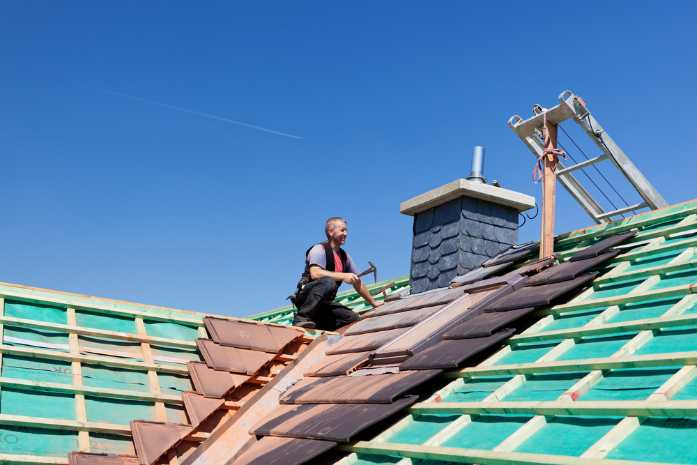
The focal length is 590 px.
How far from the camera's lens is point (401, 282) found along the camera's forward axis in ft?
28.8

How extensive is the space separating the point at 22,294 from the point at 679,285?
16.2 ft

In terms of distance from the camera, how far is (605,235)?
520cm

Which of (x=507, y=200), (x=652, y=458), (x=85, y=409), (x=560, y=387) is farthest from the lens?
(x=507, y=200)

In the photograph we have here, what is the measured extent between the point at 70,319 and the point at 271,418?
2002 mm

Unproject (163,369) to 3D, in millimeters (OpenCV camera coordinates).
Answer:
(-1496, 1110, 4777)

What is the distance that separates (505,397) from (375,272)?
12.9 ft

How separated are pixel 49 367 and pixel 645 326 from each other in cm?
406

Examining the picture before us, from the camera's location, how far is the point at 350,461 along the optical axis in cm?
313

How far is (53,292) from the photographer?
17.0 ft

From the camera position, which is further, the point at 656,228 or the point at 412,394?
the point at 656,228

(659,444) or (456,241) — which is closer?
(659,444)

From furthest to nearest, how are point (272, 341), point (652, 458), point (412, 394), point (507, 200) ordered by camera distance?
point (507, 200), point (272, 341), point (412, 394), point (652, 458)

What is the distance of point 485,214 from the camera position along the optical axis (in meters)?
6.36

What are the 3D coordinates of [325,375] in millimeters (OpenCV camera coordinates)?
(-182, 1117, 4617)

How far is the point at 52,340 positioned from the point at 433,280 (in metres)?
3.64

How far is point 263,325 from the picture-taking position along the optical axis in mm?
5609

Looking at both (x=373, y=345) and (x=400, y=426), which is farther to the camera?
(x=373, y=345)

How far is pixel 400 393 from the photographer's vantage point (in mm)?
3402

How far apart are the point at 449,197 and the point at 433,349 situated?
270 cm

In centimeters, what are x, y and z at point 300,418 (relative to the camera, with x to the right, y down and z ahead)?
(-32, 122, 388)

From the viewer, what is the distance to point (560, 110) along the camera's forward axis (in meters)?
5.50

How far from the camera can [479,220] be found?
6301 mm
